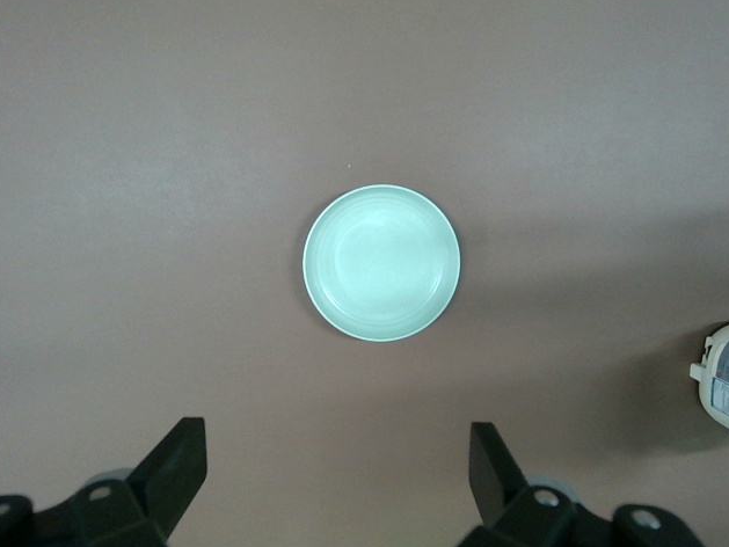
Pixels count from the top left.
In terms of distance to the camera, which is greater: point <369, 534> or point <176, 100>?
point <369, 534>
Please report the distance between the lens and point <555, 328>. Answer in cm.
about 55.2cm
Is point <689, 399> more than 30cm from where the picture was taken?
yes
What's the camera's distance to point <20, 132>? Answer in cm.
about 51.7cm
What's the camera's distance to point <26, 312>? Answer in cm.
about 54.7cm
How far does the camera sit from point <687, 62>? Answer in cm.
about 50.8cm
